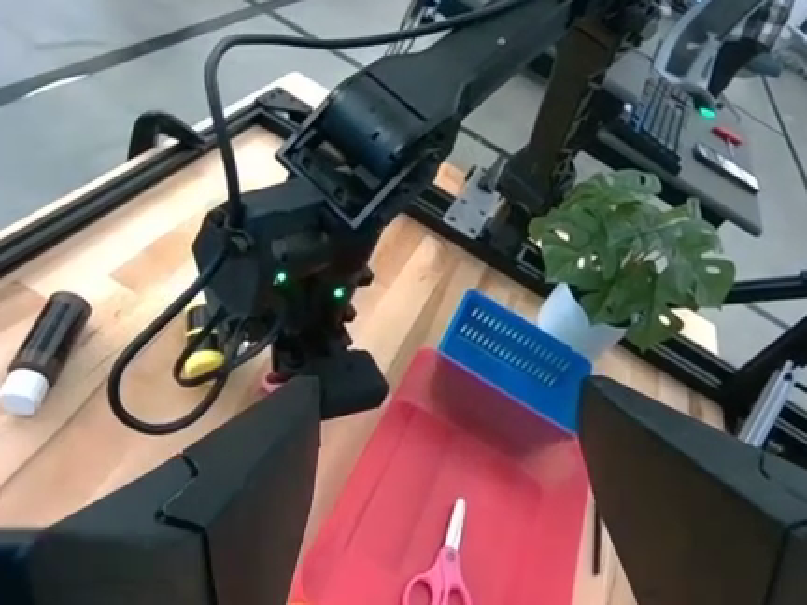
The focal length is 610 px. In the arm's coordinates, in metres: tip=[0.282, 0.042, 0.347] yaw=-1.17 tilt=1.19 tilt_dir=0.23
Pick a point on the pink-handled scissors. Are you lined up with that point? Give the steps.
Pink-handled scissors: at (439, 577)
Where the gripper would land, going straight down: below the picture
Gap right in the picture ≈ 0.170 m
Gap up in the picture ≈ 0.119 m
Picture right, in the arm's axes = (cos(yaw), sin(yaw)) = (cos(-1.17), sin(-1.17)) = (0.390, -0.921)
Picture up, in the arm's axes = (-sin(yaw), cos(yaw)) = (0.921, 0.390)
Move = gap right × picture right + gap up × picture up = 0.170 × (0.390, -0.921) + 0.119 × (0.921, 0.390) = (0.176, -0.110) m
Goal = tip + move = (0.282, 0.042) + (0.176, -0.110) = (0.458, -0.068) m
Length of the move = √(0.176² + (-0.110)²) = 0.208 m
Lined up (within 0.02 m)? 0.208 ≥ 0.02, so no
